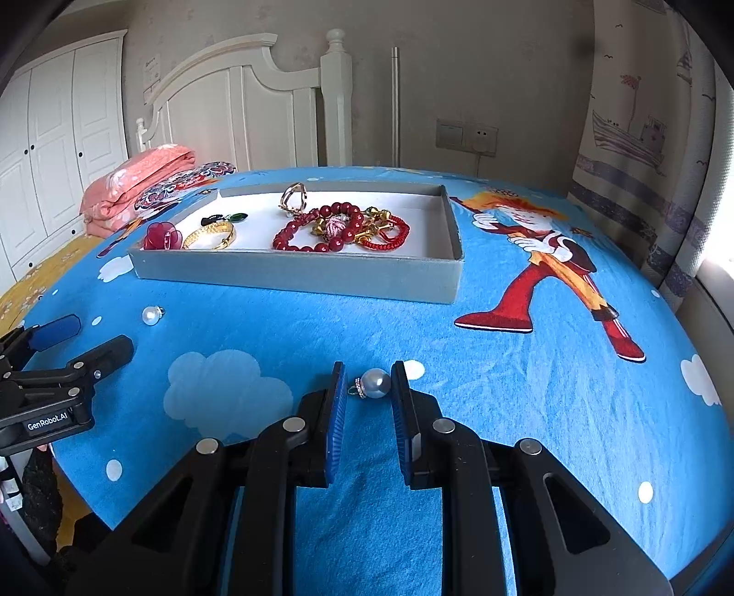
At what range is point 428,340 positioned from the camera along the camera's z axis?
154 mm

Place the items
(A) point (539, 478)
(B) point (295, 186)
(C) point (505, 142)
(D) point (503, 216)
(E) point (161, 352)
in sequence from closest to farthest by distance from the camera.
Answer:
(A) point (539, 478) < (E) point (161, 352) < (B) point (295, 186) < (D) point (503, 216) < (C) point (505, 142)

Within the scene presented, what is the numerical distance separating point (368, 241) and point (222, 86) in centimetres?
116.2

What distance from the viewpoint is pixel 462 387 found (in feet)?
0.422

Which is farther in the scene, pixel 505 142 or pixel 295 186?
pixel 505 142

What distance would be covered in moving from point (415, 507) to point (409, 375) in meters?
0.065

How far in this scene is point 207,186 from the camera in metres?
0.464

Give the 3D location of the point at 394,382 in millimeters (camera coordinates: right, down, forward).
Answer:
(10, 31, 109)

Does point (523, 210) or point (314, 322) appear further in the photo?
point (523, 210)

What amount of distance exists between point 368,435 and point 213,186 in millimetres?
544

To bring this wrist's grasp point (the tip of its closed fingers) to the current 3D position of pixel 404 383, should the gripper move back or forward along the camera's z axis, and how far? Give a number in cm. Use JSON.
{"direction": "back", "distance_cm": 2.6}

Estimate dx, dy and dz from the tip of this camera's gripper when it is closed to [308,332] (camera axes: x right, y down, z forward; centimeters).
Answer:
(-3.6, -1.9, 3.2)

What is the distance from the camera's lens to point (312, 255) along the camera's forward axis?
16.7cm

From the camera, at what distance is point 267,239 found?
25.6cm

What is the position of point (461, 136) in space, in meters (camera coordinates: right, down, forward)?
(0.262, -0.473, 0.673)

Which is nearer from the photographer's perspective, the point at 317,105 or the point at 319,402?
the point at 319,402

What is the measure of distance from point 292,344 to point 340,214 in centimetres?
15.1

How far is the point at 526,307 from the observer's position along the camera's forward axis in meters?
0.174

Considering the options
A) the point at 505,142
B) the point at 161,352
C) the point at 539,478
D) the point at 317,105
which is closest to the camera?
the point at 539,478

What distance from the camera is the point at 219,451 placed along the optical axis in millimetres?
61

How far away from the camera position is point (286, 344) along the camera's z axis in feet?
0.504

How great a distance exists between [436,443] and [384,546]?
0.049 metres

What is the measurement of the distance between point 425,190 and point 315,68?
2.426 feet

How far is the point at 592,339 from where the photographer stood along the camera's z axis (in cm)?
14.6

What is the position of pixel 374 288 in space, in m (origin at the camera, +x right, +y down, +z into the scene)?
(0.003, -0.009, 0.177)

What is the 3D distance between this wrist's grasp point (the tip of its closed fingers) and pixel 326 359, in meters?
0.029

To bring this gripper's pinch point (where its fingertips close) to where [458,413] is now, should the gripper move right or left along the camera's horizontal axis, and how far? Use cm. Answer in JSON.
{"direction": "right", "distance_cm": 3.9}
